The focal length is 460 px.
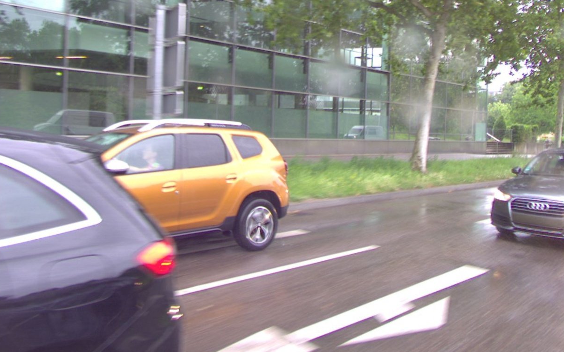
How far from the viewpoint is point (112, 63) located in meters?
25.2

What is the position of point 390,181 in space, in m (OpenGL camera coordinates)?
(3.01, -0.13, -13.02)

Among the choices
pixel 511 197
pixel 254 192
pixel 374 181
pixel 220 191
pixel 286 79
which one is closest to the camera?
pixel 220 191

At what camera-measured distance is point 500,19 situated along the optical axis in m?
18.4

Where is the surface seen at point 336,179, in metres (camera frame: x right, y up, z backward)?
(1.44, -0.06, -12.49)

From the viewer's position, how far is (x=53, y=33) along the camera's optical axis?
1772 cm

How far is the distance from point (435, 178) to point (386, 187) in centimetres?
272

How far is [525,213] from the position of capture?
6.74m

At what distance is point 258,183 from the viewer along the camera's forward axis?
242 inches

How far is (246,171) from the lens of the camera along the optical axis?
6.02 meters

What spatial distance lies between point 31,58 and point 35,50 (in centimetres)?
31

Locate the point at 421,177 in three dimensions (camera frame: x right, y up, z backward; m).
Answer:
(4.09, -0.02, -13.81)

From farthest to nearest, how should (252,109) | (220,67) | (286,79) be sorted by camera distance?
(252,109)
(286,79)
(220,67)

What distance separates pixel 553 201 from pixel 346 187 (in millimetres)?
5297

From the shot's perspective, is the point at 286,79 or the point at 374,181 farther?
the point at 286,79

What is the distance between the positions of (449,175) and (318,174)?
547cm

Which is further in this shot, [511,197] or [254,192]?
[511,197]

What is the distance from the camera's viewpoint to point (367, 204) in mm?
10914

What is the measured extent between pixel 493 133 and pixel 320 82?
25483 millimetres

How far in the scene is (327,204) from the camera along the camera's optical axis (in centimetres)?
1051

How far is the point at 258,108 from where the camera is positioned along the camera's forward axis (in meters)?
73.3

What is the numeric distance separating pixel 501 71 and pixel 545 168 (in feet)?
78.4

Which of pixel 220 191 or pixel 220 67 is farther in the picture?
pixel 220 67
